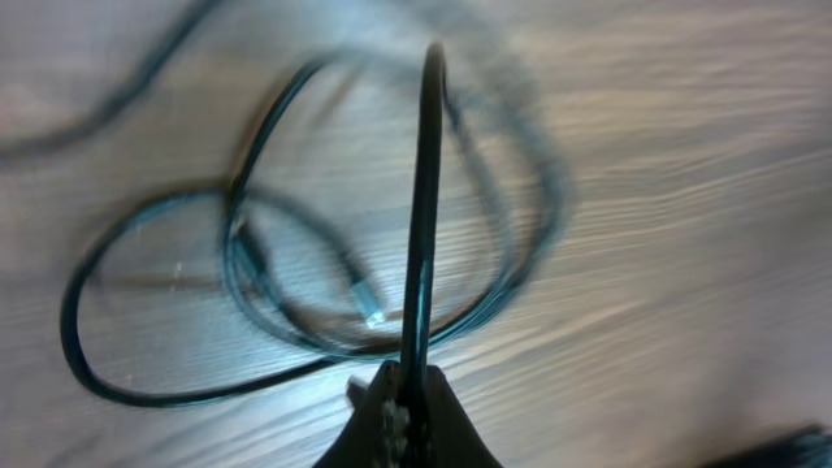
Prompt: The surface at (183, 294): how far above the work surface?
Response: 0.0 cm

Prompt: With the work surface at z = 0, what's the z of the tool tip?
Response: 10.8 cm

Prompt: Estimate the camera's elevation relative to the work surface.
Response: 17.8 cm

